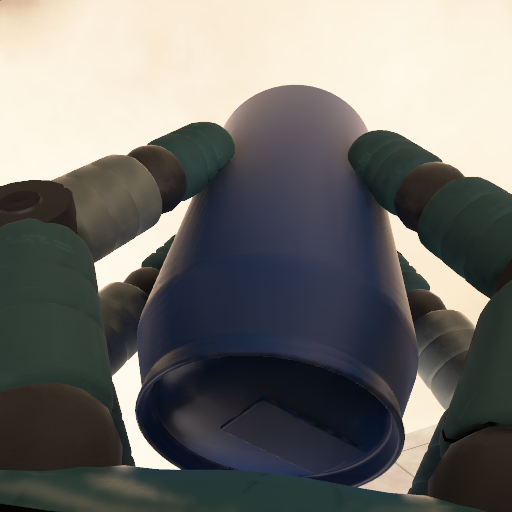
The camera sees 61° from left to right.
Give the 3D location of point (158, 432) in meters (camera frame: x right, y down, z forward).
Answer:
(-0.019, 0.035, 0.086)

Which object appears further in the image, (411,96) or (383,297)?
(411,96)

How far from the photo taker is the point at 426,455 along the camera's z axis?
0.088 meters

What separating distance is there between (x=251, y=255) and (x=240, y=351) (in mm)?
17

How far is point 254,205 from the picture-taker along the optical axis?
0.283ft

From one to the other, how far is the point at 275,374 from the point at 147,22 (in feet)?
0.948

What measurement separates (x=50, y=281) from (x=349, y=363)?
1.78 inches

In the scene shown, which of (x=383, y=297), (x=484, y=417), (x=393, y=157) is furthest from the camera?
(x=393, y=157)

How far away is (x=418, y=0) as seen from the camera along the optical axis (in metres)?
0.263

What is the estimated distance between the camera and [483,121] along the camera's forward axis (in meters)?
0.302

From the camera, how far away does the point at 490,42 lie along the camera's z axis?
0.272 m

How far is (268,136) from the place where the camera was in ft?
0.368

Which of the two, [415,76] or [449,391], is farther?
[415,76]

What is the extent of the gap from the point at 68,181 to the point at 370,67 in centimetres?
26.0

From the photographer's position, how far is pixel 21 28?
0.300 meters

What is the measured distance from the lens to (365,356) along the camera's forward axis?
2.71 inches

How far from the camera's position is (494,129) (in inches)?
11.99

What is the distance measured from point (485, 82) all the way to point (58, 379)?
321 mm

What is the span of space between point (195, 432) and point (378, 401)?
3.6 cm

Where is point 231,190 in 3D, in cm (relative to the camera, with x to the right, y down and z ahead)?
(-0.5, -1.4, 9.4)

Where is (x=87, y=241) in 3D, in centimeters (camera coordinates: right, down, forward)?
(-3.2, -0.3, 8.1)

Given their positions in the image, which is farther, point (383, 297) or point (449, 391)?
point (449, 391)

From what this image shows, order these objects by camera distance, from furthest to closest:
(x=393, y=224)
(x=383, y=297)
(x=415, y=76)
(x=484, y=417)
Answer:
(x=393, y=224) > (x=415, y=76) > (x=383, y=297) > (x=484, y=417)
